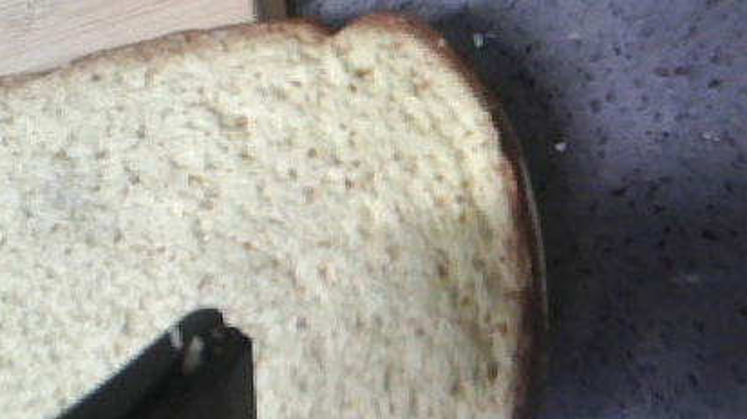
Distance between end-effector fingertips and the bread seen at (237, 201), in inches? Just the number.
3.6

